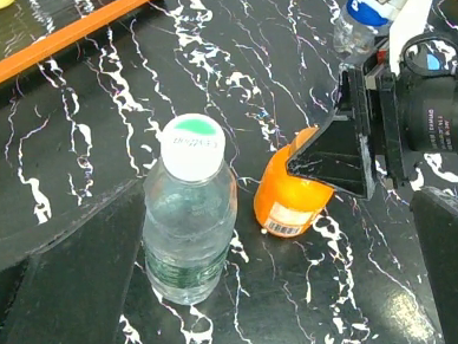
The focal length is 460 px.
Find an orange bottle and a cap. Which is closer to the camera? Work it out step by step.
Orange bottle: pixel (288, 205), depth ≈ 40.6 cm
Cap: pixel (194, 141), depth ≈ 23.0 cm
Comparison: 23.0 < 40.6
Answer: cap
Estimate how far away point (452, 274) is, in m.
0.117
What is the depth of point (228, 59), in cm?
57.1
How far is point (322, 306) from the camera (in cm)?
42.8
